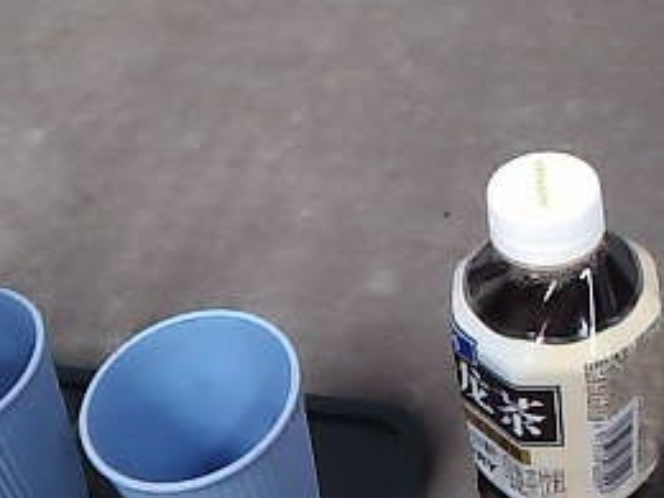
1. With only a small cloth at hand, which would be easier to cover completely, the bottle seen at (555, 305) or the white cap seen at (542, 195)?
the white cap
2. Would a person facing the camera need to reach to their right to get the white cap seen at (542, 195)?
no
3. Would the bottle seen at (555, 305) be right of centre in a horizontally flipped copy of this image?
no
